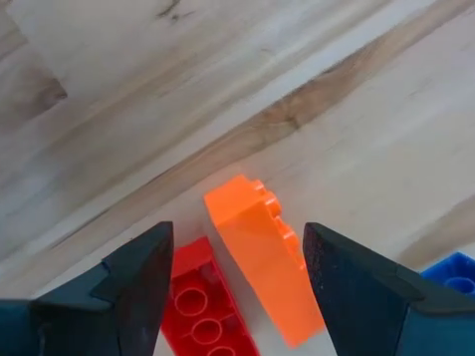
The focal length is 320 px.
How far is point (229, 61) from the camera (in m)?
0.12
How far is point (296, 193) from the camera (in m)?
0.14
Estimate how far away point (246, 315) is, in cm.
16.0
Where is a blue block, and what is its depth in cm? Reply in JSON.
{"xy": [460, 279], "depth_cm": 15.7}
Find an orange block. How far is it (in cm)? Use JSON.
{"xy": [264, 258], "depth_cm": 11.8}
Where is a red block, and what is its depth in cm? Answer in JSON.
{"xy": [204, 314], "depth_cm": 13.1}
